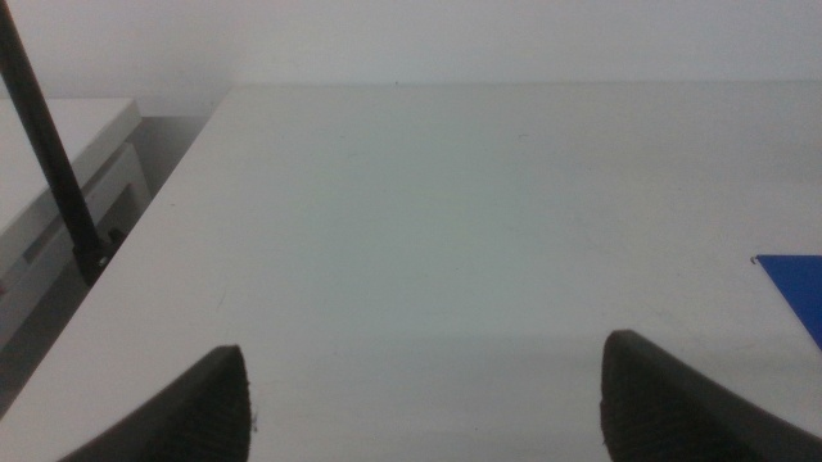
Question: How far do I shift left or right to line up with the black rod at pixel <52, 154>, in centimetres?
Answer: left: 25.1

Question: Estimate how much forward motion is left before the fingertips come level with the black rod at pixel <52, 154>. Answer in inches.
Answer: 11.6

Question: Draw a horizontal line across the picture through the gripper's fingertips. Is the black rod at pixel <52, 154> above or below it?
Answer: above

